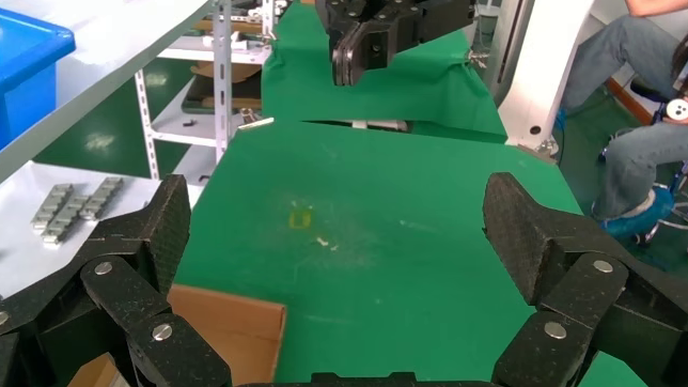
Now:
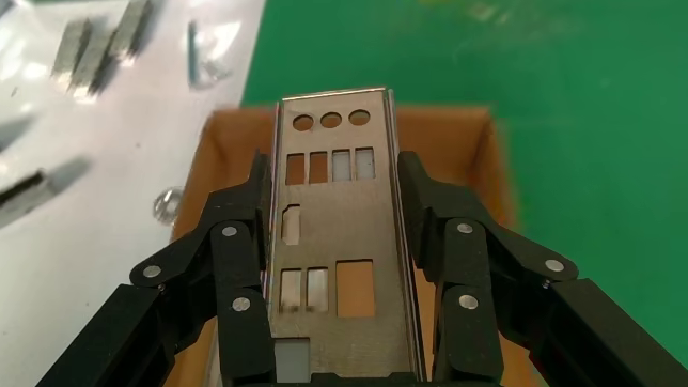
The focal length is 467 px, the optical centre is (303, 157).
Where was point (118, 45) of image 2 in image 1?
[89, 208]
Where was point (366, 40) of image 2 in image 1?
[247, 247]
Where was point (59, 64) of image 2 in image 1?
[40, 214]
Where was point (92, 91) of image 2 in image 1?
[58, 240]
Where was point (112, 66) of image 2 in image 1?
[79, 224]
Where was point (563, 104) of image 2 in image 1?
[349, 311]
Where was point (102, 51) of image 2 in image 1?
[75, 211]
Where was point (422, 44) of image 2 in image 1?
[280, 256]
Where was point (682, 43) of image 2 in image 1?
[430, 284]
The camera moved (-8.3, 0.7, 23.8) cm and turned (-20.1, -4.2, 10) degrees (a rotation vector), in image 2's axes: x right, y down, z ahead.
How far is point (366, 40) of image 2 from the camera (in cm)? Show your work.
Same point in image 1: (247, 247)
Lens distortion: small
With the camera's turn undone = (247, 247) rotated by (20.1, 4.2, -10) degrees = (284, 87)
Shift in x = 284 - 366 = -82 px
Pixels from centre = 284 - 303 = -19 px
Depth = (focal length * move right - pixels from centre * move ahead) / shift = (467 * (-8.3) - (-19) * 23.8) / (-82) = (-3876.1 - (-452.2)) / (-82) = -3423.9 / (-82) = 41.8 cm
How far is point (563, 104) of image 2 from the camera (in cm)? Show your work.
Same point in image 1: (349, 311)
Lens distortion: small
With the camera's turn undone = (349, 311) rotated by (20.1, 4.2, -10) degrees = (392, 131)
Shift in x = 392 - 563 = -171 px
Pixels from centre = 392 - 303 = 89 px
Depth = (focal length * move right - pixels from centre * move ahead) / shift = (467 * (-8.3) - 89 * 23.8) / (-171) = (-3876.1 - 2118.2) / (-171) = -5994.3 / (-171) = 35.1 cm
